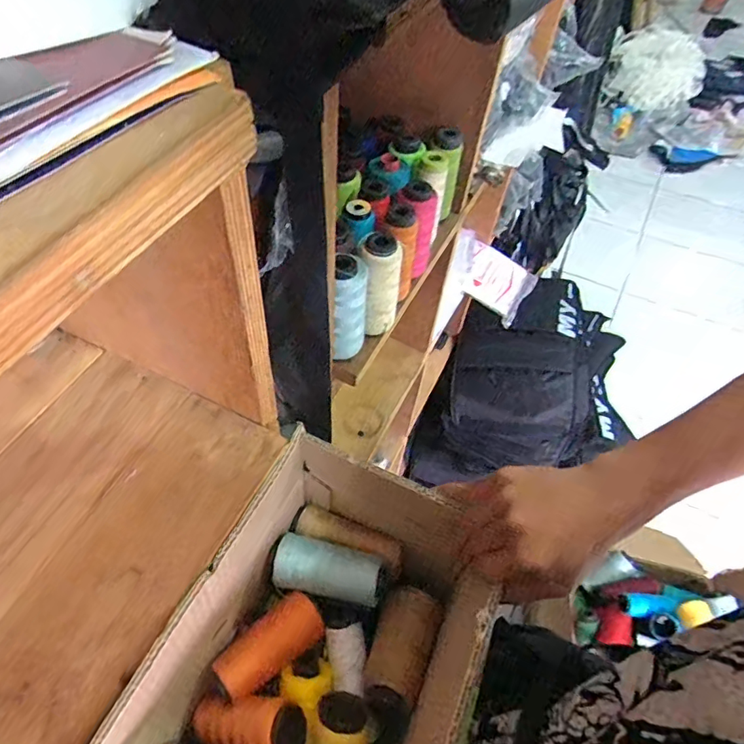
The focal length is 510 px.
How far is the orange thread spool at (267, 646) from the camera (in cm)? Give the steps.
Endpoints: (216, 691), (316, 605)
Real size ≈ 12.5 cm
Apparent size = sqrt((316 - 216)^2 + (691 - 605)^2) = 132 px
Depth = focal length * real size / apparent size = 510 * 12.5 / 132 = 48.3 cm
